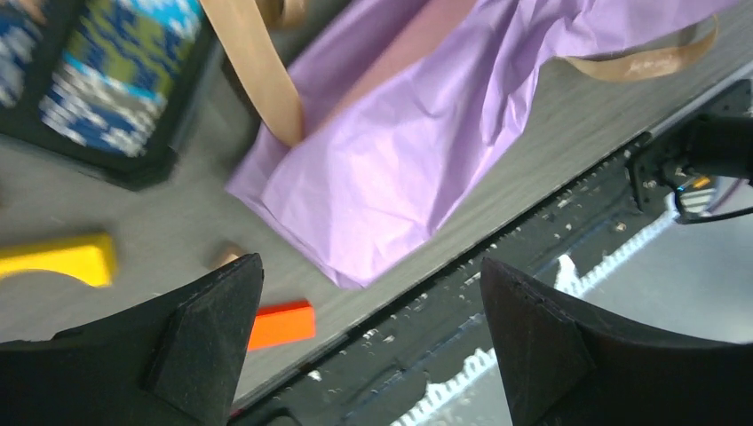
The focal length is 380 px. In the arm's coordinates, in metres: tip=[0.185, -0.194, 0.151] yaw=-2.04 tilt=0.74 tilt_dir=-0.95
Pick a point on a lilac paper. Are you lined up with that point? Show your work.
Lilac paper: at (356, 194)
Where the gripper would land if lowered straight down: (311, 213)
Offset right in the picture ≈ 0.032 m
Offset up in the picture ≈ 0.007 m
Picture right, in the arm's axes = (cos(yaw), sin(yaw)) = (cos(-2.04), sin(-2.04)) = (-0.452, -0.892)
Picture up, in the arm's axes = (-sin(yaw), cos(yaw)) = (0.892, -0.452)
Move = offset right × picture right + offset up × picture up = 0.032 × (-0.452, -0.892) + 0.007 × (0.892, -0.452) = (-0.008, -0.032) m
Target = tip + move = (0.185, -0.194) + (-0.008, -0.032) = (0.177, -0.226) m
Distance to move = √((-0.008)² + (-0.032)²) = 0.033 m
Lined up (within 0.02 m)? 0.033 ≥ 0.02, so no
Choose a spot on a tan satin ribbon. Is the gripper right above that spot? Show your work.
Tan satin ribbon: at (657, 62)
Where the gripper would land if lowered straight down: (311, 213)
Offset right in the picture ≈ 0.370 m
Offset up in the picture ≈ 0.115 m
Picture right, in the arm's axes = (cos(yaw), sin(yaw)) = (cos(-2.04), sin(-2.04)) = (-0.452, -0.892)
Picture up, in the arm's axes = (-sin(yaw), cos(yaw)) = (0.892, -0.452)
Move = offset right × picture right + offset up × picture up = 0.370 × (-0.452, -0.892) + 0.115 × (0.892, -0.452) = (-0.065, -0.382) m
Target = tip + move = (0.185, -0.194) + (-0.065, -0.382) = (0.120, -0.576) m
Distance to move = √((-0.065)² + (-0.382)²) = 0.387 m
Lined up (within 0.02 m)? 0.387 ≥ 0.02, so no
